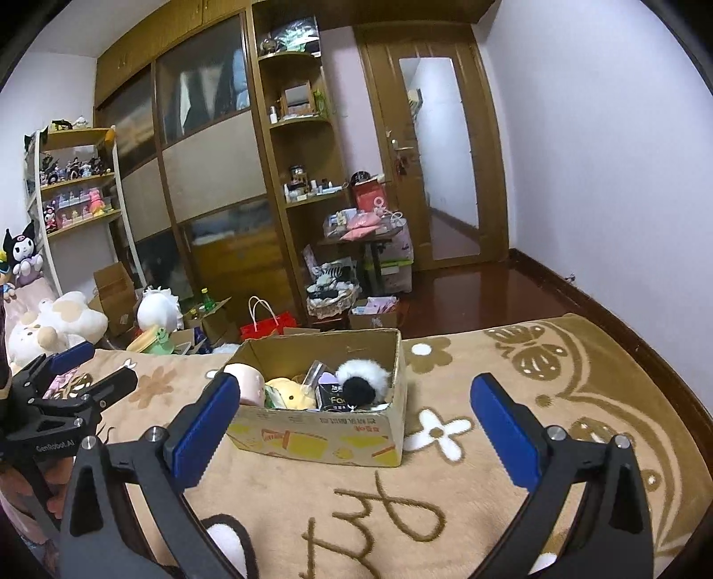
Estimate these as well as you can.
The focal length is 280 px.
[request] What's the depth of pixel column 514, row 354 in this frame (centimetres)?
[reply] approximately 39.8 cm
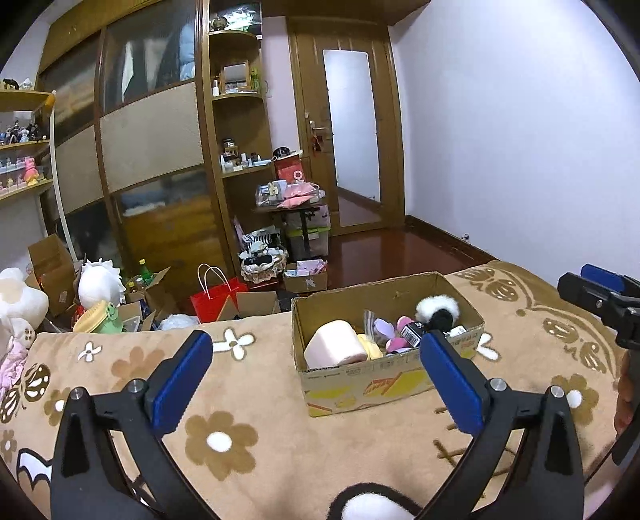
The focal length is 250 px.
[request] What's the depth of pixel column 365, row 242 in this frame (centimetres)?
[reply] approximately 201.1 cm
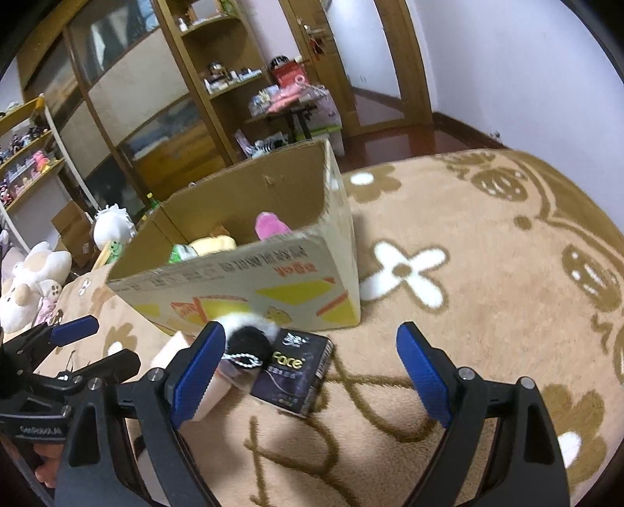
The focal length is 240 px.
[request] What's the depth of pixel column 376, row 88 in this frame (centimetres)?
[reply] approximately 146.7 cm
